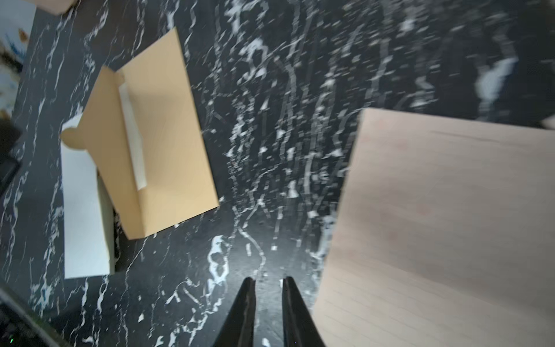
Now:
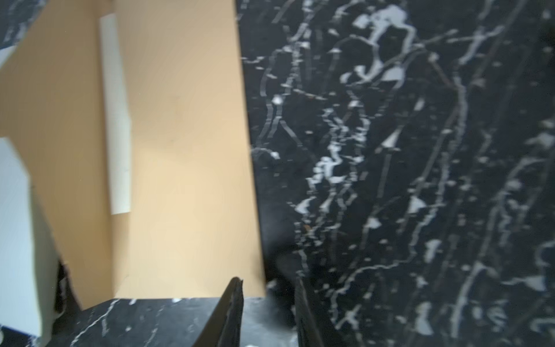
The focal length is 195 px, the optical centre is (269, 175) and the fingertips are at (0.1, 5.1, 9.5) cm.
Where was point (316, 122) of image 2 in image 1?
[230, 108]
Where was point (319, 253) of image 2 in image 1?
[241, 174]
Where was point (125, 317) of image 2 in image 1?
[152, 246]
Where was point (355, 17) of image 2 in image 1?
[239, 50]
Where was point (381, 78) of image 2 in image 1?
[255, 76]
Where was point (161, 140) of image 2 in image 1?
[157, 143]
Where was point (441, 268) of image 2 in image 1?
[296, 161]
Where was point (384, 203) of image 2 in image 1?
[266, 138]
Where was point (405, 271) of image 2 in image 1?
[280, 169]
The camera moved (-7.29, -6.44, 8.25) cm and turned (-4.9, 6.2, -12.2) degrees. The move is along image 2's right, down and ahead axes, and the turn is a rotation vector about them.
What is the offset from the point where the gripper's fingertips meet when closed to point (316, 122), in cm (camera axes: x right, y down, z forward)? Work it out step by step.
Match in image 1: (230, 108)
Lens distortion: small
With the camera's turn undone = (230, 108) rotated by (4.9, -6.2, 12.2) degrees = (224, 77)
Shift in x = 224 - 316 = -92 px
Pixels from centre = 224 - 269 = -45 px
Depth = (focal length · move right - pixels from centre · move ahead) / shift = (195 · (-7.29) - (-45) · 8.25) / (-92) = (-1421.55 - (-371.25)) / (-92) = -1050.3 / (-92) = 11.4 cm
Right of the camera ≈ 2.8 cm
Down from the camera ≈ -2.9 cm
Offset = (right, down, depth) - fingertips = (2.8, -2.9, 11.4) - (0.1, 5.1, 9.5) = (2.7, -8.0, 1.9) cm
Between the fingers? no
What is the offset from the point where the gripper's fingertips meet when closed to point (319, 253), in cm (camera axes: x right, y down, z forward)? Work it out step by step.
Match in image 1: (241, 174)
Lens distortion: small
With the camera's turn undone = (241, 174) rotated by (4.9, -6.2, 12.2) degrees = (222, 149)
Shift in y = 149 - 253 = -104 px
Pixels from centre = 149 - 175 = -26 px
Depth = (focal length · move down - pixels from centre · move ahead) / shift = (195 · (-6.44) - (-26) · 8.25) / (-104) = (-1255.8 - (-214.5)) / (-104) = -1041.3 / (-104) = 10.0 cm
Right of the camera ≈ 2.6 cm
Down from the camera ≈ 3.8 cm
Offset = (right, down, depth) - fingertips = (2.6, 3.8, 10.0) - (0.1, 5.1, 9.5) = (2.5, -1.3, 0.5) cm
Between the fingers? maybe
